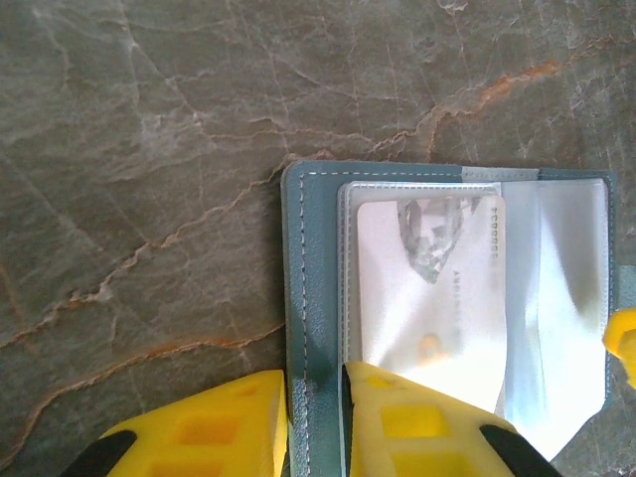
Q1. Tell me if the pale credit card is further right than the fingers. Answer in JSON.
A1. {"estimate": true}

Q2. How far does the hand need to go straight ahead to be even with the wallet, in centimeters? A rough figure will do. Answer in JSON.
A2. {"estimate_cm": 6}

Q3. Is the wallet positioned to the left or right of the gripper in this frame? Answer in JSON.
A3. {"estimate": "right"}

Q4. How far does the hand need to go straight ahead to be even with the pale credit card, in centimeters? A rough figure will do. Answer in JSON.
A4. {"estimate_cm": 2}

